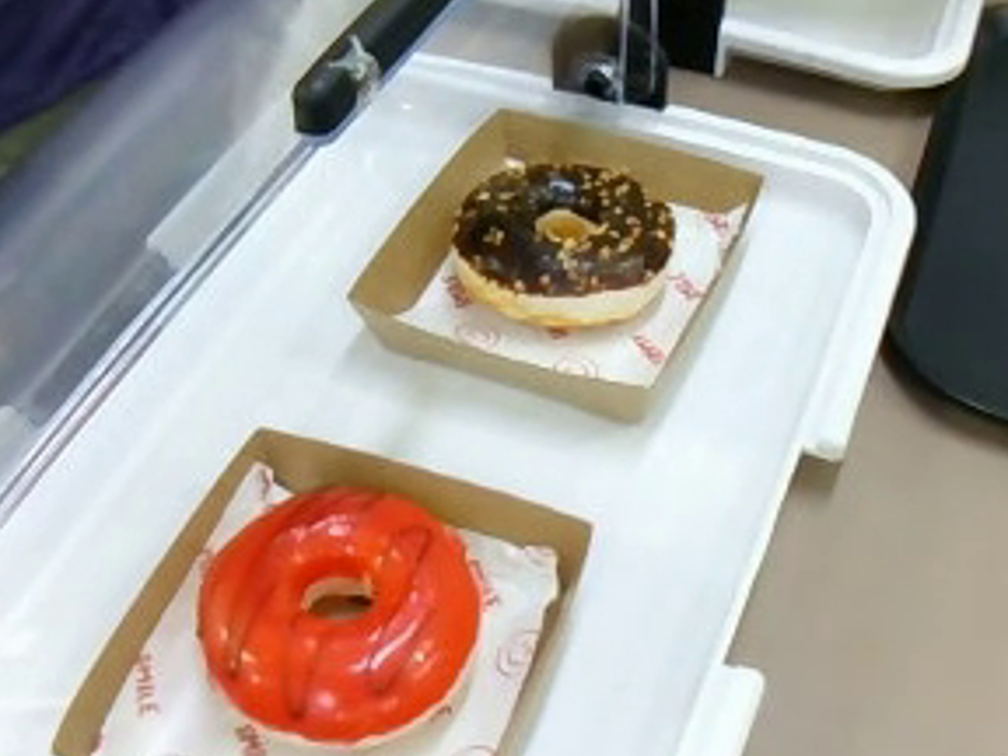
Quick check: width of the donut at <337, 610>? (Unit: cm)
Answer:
8.9 centimetres
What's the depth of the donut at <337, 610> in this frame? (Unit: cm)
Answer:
40.4 centimetres
